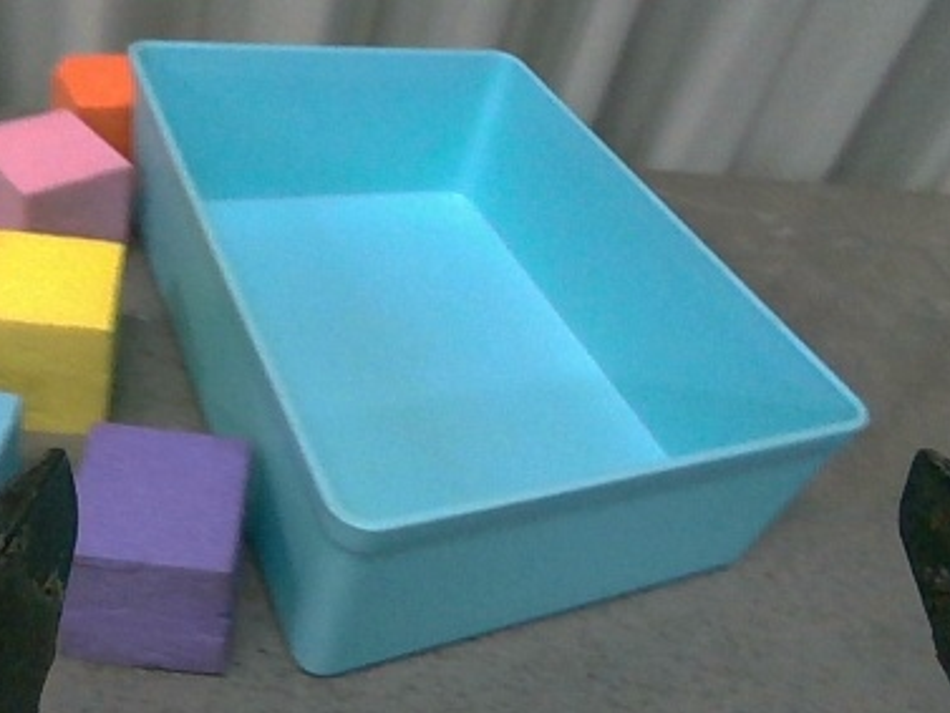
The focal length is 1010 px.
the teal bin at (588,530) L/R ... Right.
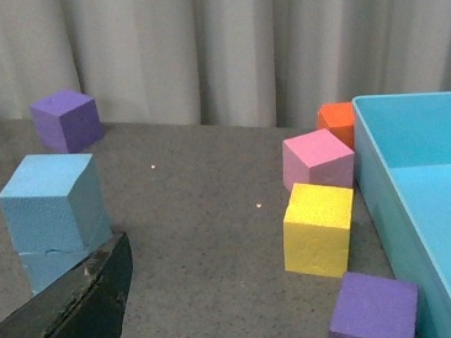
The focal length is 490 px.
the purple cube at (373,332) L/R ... Right.
